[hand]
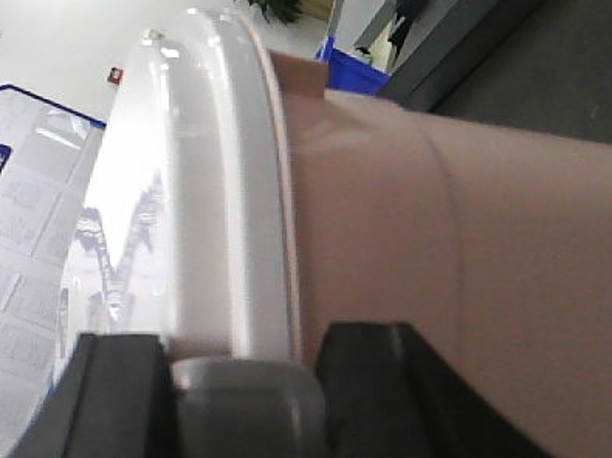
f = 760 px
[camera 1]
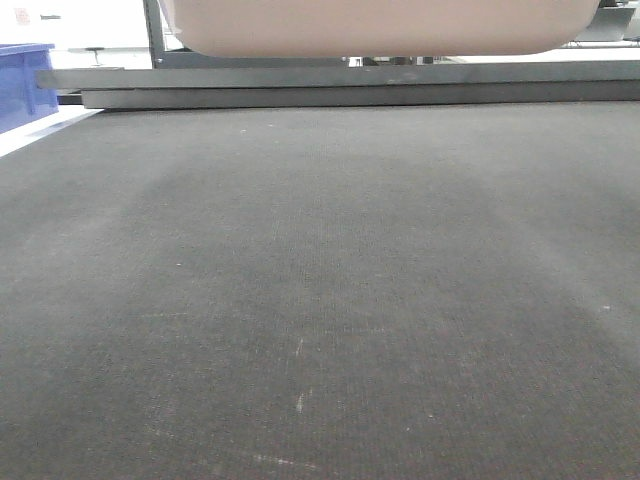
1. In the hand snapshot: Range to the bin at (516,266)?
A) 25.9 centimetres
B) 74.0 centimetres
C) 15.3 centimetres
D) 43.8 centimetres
C)
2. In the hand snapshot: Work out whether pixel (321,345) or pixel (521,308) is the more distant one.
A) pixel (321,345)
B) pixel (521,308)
B)
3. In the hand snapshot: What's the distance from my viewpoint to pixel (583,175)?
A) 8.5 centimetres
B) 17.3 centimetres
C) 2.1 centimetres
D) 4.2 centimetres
B)
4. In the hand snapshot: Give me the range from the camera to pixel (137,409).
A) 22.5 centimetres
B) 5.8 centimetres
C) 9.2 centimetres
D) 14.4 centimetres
C)
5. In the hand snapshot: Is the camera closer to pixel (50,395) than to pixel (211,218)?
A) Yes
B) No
A)
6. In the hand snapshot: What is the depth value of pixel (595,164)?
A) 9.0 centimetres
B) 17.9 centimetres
B)
